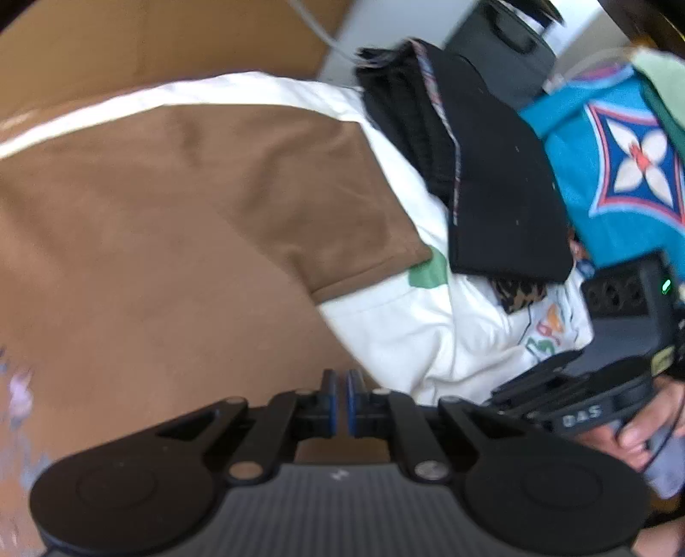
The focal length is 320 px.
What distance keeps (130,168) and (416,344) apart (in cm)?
23.7

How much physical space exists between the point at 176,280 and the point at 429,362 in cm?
15.8

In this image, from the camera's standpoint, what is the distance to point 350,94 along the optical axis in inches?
12.56

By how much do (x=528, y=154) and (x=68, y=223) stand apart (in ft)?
1.406

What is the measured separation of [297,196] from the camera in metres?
0.213

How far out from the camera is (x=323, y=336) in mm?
170

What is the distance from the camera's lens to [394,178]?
26.5 centimetres

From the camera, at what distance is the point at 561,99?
31.0 centimetres

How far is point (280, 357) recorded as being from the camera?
15.7 centimetres

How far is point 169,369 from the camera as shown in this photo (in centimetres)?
13.7

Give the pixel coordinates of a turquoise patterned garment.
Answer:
(621, 150)

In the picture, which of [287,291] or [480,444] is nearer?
[480,444]

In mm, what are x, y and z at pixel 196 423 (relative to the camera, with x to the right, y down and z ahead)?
(-39, 35, 78)

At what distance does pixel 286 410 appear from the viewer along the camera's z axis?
0.089 metres

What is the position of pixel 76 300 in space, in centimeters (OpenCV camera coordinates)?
(-14.5, 0.1, 13.3)

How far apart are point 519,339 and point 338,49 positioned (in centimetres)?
36.9

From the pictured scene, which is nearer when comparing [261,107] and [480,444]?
[480,444]

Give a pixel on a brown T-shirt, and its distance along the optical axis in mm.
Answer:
[171, 236], 169 mm

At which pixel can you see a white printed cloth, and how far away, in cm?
[407,326], 20.1 cm

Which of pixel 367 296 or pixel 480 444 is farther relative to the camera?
pixel 367 296
